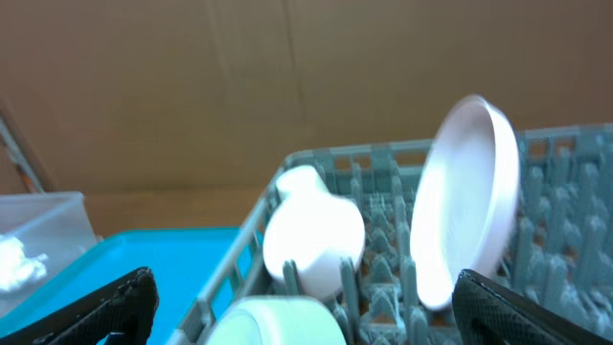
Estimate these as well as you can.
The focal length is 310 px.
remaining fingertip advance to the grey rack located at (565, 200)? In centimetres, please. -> 20.7 cm in the pointing direction.
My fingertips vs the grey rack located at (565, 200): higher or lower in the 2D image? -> The fingertips are lower in the 2D image.
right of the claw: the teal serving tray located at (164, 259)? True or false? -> false
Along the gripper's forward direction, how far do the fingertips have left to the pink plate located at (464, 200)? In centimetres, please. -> 17.5 cm from the fingertips.
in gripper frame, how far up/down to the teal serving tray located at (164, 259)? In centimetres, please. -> The up/down move of the end effector in its own frame that lines it up with the teal serving tray located at (164, 259) is 24.8 cm down.
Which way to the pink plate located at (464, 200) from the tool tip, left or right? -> The answer is right.
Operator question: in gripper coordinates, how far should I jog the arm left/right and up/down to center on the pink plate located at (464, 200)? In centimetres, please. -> Aligning the claw with the pink plate located at (464, 200) in the gripper's frame takes 14.5 cm to the right and 7.1 cm down.
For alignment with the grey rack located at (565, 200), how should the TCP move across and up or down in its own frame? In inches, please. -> To center the grey rack located at (565, 200) on the tool axis, the gripper moves 10.6 in to the right and 3.5 in down.
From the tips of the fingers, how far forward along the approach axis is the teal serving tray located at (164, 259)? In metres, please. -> The teal serving tray located at (164, 259) is 0.302 m ahead.
